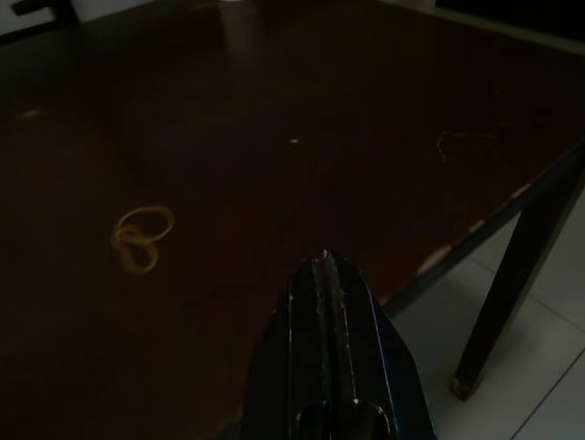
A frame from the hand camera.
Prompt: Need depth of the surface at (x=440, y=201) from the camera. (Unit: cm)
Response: approx. 32.0 cm

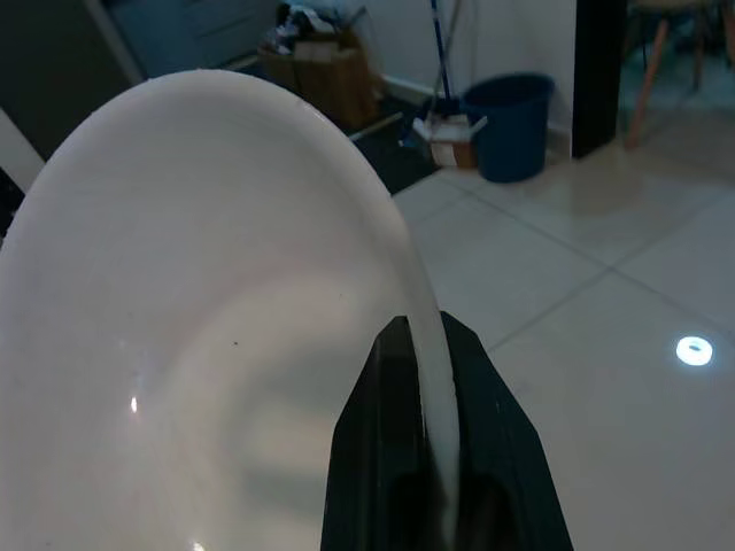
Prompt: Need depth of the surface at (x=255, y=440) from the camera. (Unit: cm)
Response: approx. 12.7 cm

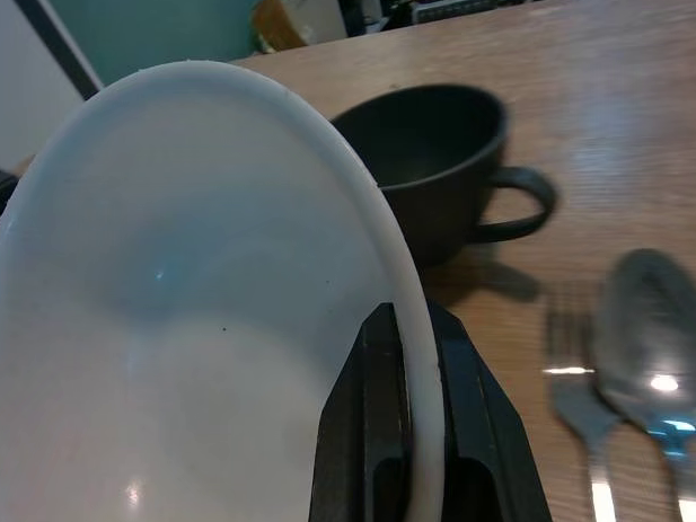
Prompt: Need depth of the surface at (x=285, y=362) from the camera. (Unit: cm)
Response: approx. 12.8 cm

